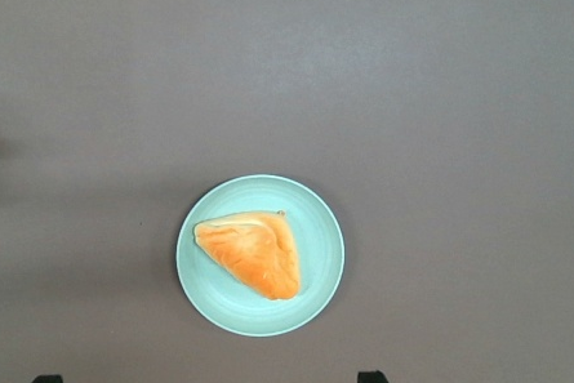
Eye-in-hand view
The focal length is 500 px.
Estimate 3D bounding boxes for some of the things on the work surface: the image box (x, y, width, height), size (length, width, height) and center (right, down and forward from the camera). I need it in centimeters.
light blue plate: [177, 175, 167, 162], [19.9, 19.6, 1.8], [-3.1, 7.9, 60.5] cm

